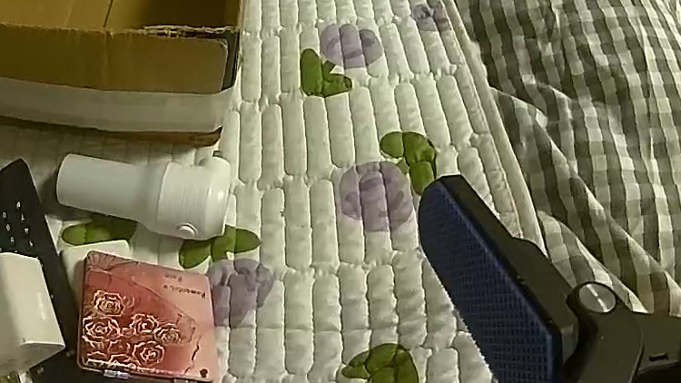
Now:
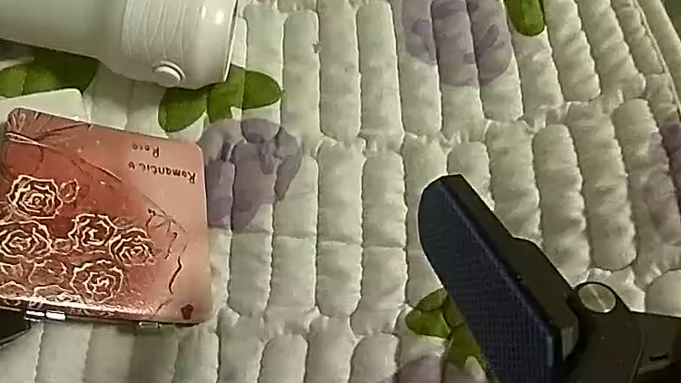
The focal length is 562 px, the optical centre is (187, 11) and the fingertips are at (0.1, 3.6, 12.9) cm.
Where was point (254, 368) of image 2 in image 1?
out of view
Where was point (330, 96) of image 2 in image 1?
[292, 243]
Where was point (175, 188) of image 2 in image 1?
[193, 301]
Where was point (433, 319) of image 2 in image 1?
[359, 369]
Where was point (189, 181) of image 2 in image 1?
[201, 297]
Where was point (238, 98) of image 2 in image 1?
[231, 246]
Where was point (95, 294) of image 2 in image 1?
[147, 361]
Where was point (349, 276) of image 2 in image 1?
[305, 349]
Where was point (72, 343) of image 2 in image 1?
out of view
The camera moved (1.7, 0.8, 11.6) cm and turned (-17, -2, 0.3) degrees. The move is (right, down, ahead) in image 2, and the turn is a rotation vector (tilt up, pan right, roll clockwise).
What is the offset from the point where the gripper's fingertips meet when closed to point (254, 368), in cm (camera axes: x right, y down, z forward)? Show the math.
In image 1: out of view, so can't triangulate
Depth by eye ≈ 14.6 cm
Right of the camera ≈ 2.1 cm
Down from the camera ≈ 10.9 cm
From the fingertips = (right, down, depth) - fingertips = (2.1, 10.9, 14.6) - (0.1, 3.6, 12.9) = (2.0, 7.3, 1.7) cm
Between the fingers? no
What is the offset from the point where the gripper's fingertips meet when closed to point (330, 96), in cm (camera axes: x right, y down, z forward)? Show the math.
In image 1: (292, 243)
Lens distortion: too large to triangulate
Depth by eye ≈ 19.9 cm
Right of the camera ≈ 5.2 cm
Down from the camera ≈ 3.1 cm
From the fingertips = (right, down, depth) - fingertips = (5.2, 3.1, 19.9) - (0.1, 3.6, 12.9) = (5.1, -0.5, 7.0) cm
Between the fingers? no
